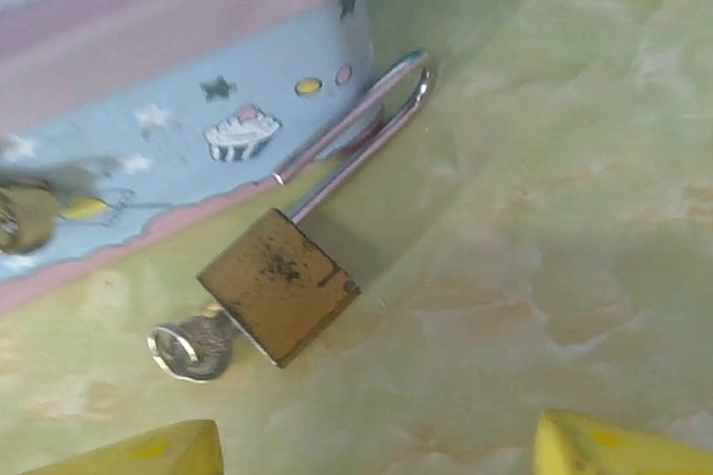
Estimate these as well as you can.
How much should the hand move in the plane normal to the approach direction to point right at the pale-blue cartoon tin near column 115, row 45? It's 41 mm left and 60 mm up.
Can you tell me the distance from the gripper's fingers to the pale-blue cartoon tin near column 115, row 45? About 76 mm straight-line.
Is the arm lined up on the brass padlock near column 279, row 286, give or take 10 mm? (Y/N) N
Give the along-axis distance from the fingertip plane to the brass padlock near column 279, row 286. Roughly 44 mm.
